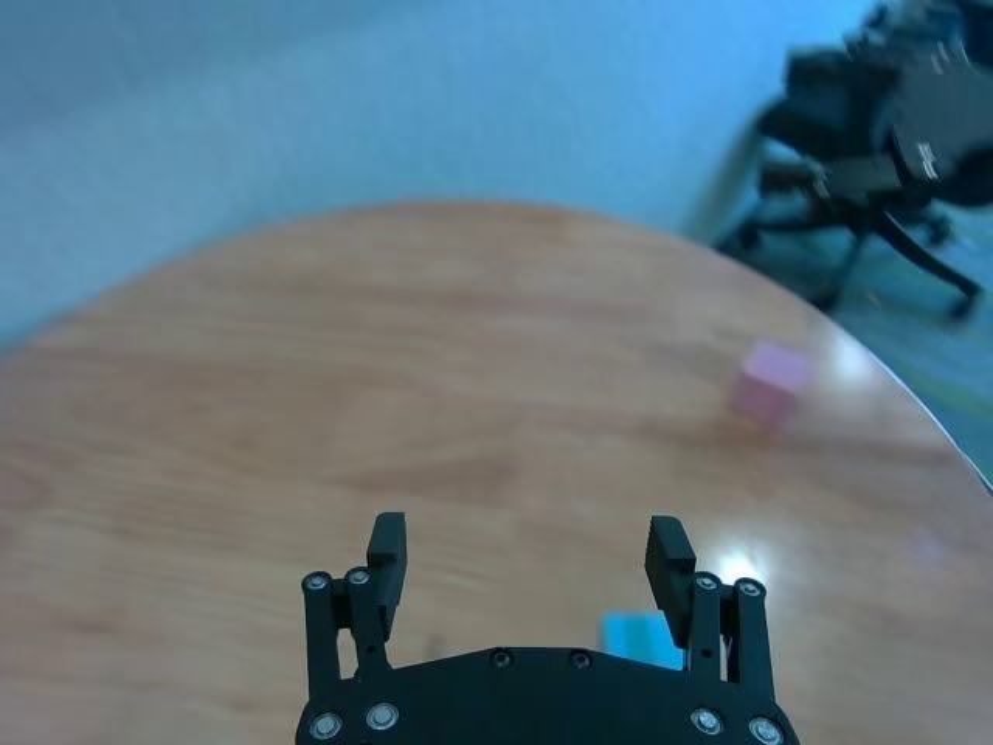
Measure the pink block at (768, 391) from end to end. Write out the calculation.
True span ~ 4.1 cm
Edge pixels: (759, 419), (782, 349)
Span in pixels = sqrt((782 - 759)**2 + (419 - 349)**2) = 74 px
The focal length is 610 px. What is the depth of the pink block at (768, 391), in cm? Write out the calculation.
Depth = focal length * true span / span in pixels = 610 * 4.1 / 74 = 33.8 cm
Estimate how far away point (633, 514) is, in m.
0.303
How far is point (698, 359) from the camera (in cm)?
38.1
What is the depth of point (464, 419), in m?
0.351
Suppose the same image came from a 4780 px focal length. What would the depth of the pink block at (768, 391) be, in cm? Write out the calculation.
Depth = focal length * true span / span in pixels = 4780 * 4.1 / 74 = 264.8 cm
